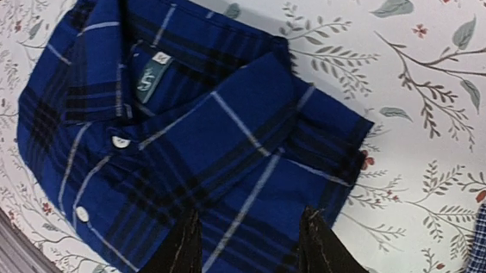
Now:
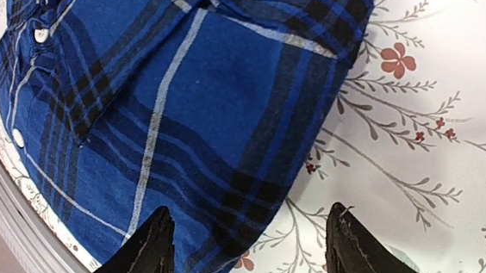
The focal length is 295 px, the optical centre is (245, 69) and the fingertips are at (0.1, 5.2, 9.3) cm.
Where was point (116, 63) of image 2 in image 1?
[212, 181]
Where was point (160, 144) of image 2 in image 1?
[239, 230]
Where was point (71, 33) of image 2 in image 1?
[163, 152]
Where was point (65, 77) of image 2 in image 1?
[160, 185]
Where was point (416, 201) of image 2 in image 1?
[378, 237]
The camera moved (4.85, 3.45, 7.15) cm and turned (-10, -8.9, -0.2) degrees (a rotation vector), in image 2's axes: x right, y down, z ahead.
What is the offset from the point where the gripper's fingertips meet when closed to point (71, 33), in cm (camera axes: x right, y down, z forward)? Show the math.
Match in image 1: (163, 152)
Lens distortion: too large to triangulate
Estimated depth ≈ 11.8 cm
Right of the camera ≈ -8.0 cm
Down from the camera ≈ -1.6 cm
Offset = (right, down, depth) - fingertips = (-8.0, -1.6, 11.8) - (0.1, 5.2, 9.3) = (-8.1, -6.8, 2.5) cm
Would the fingertips close on that exact spot? no
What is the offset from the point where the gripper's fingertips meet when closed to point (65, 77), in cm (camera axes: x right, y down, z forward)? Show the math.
Match in image 1: (160, 185)
Lens distortion: too large to triangulate
Estimated depth ≈ 11.5 cm
Right of the camera ≈ -8.1 cm
Down from the camera ≈ 0.4 cm
Offset = (right, down, depth) - fingertips = (-8.1, 0.4, 11.5) - (0.1, 5.2, 9.3) = (-8.2, -4.8, 2.2) cm
Would the fingertips close on that exact spot? no
